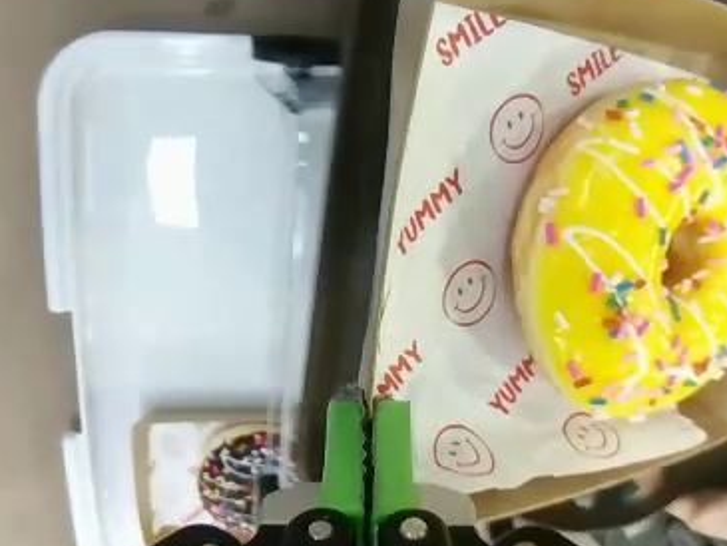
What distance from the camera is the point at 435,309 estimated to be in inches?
6.62

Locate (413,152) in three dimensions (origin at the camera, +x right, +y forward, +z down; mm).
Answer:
(11, 157, -26)

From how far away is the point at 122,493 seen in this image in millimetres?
519

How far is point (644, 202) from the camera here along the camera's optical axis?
0.152 meters

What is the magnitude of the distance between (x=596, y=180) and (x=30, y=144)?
0.386 m

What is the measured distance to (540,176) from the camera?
16.2cm

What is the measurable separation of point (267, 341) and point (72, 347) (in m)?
0.140

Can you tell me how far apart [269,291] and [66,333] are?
14.8cm

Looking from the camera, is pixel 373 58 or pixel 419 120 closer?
pixel 419 120

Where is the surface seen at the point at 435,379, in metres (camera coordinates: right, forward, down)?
(0.017, 0.172, 0.026)

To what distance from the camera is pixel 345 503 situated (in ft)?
0.372

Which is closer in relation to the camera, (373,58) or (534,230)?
(534,230)

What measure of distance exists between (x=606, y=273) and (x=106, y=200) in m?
0.364

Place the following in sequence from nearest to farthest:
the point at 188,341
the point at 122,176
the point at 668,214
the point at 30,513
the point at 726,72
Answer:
the point at 668,214, the point at 726,72, the point at 122,176, the point at 188,341, the point at 30,513

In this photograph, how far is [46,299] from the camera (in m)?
0.465

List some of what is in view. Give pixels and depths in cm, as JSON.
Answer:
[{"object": "yellow sprinkled donut", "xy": [654, 250], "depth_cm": 15.5}]

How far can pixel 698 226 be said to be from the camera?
0.166 meters

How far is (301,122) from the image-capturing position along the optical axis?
1.458ft
